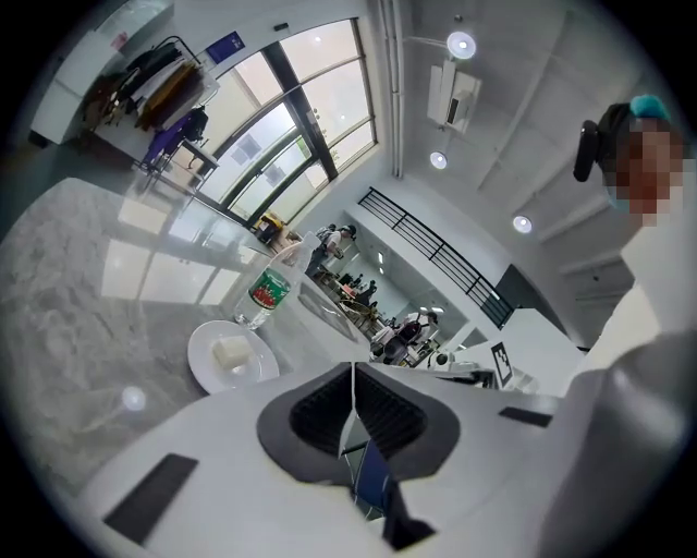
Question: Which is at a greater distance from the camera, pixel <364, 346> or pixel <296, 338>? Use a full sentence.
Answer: Of pixel <364, 346> and pixel <296, 338>, the more remote from the camera is pixel <364, 346>.

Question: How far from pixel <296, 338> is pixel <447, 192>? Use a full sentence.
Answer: The segment joining pixel <447, 192> and pixel <296, 338> has a length of 650.8 centimeters.

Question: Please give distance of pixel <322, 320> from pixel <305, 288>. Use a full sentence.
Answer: The distance of pixel <322, 320> from pixel <305, 288> is about 24.8 centimeters.

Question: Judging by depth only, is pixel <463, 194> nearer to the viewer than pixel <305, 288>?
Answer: nope

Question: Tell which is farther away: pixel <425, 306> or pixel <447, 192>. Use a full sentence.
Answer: Of the two, pixel <425, 306> and pixel <447, 192>, the farther is pixel <425, 306>.

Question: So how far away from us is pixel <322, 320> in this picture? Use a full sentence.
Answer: The camera sees pixel <322, 320> at a depth of 68.2 centimeters.

